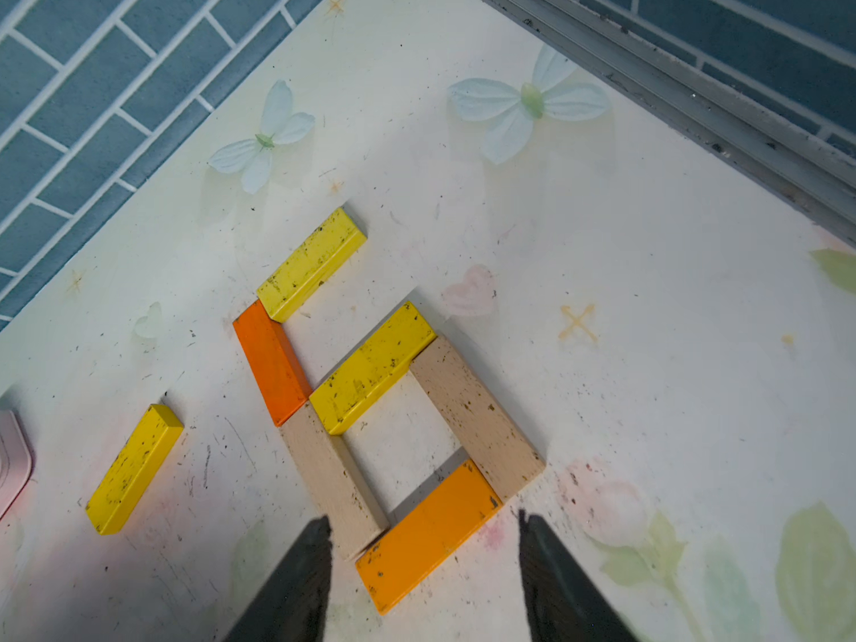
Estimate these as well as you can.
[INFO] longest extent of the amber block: 8.8 cm
